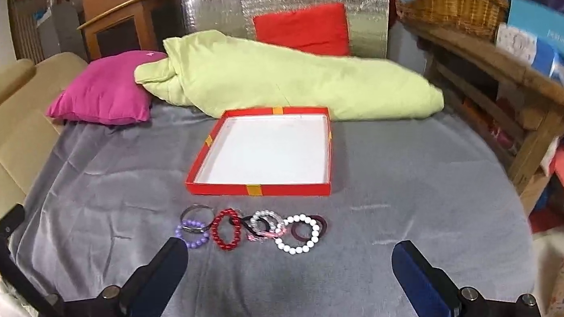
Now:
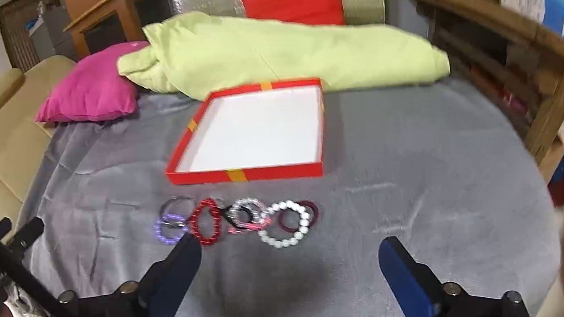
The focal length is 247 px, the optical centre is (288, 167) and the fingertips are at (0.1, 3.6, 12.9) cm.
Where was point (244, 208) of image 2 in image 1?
[261, 219]
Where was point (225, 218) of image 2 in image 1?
[245, 227]
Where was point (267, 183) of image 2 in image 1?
[280, 199]
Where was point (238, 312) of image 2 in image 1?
[254, 309]
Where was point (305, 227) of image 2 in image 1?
[316, 237]
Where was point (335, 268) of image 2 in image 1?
[341, 273]
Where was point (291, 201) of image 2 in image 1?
[304, 214]
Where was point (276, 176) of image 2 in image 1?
[289, 193]
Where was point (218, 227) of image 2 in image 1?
[238, 234]
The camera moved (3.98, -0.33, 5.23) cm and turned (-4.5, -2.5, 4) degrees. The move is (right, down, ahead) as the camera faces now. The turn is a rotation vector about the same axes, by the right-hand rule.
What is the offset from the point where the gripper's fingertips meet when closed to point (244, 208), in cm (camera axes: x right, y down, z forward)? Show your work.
Same point in image 1: (261, 219)
Lens distortion: small
With the camera's turn undone = (261, 219) rotated by (4.5, 2.5, -4) degrees = (275, 200)
Shift in x = 275 − 244 = 31 px
Pixels from centre = 275 − 288 = -13 px
Depth = (focal length × move right − pixels from centre × move ahead) / shift = (247 × 3.98 − (-13) × 5.23) / 31 = (983.06 − (-67.99)) / 31 = 1051.05 / 31 = 33.9 cm
Right of the camera ≈ -6.2 cm
Down from the camera ≈ 5.8 cm
From the fingertips = (right, down, depth) − fingertips = (-6.2, 5.8, 33.9) − (0.1, 3.6, 12.9) = (-6.3, 2.2, 21.0) cm
Between the fingers? no
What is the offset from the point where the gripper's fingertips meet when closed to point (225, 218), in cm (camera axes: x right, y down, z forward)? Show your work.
Same point in image 1: (245, 227)
Lens distortion: small
With the camera's turn undone = (245, 227) rotated by (4.5, 2.5, -4) degrees = (260, 209)
Shift in x = 260 − 225 = 35 px
Pixels from centre = 260 − 288 = -28 px
Depth = (focal length × move right − pixels from centre × move ahead) / shift = (247 × 3.98 − (-28) × 5.23) / 35 = (983.06 − (-146.44)) / 35 = 1129.5 / 35 = 32.3 cm
Right of the camera ≈ -8.5 cm
Down from the camera ≈ 7.0 cm
From the fingertips = (right, down, depth) − fingertips = (-8.5, 7.0, 32.3) − (0.1, 3.6, 12.9) = (-8.6, 3.4, 19.4) cm
Between the fingers? no
